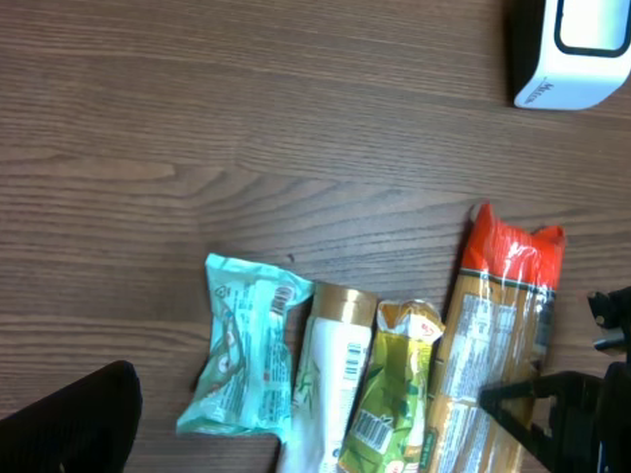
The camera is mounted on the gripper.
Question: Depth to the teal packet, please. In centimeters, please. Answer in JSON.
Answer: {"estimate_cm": 7.4}

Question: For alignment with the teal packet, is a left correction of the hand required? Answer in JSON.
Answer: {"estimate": true}

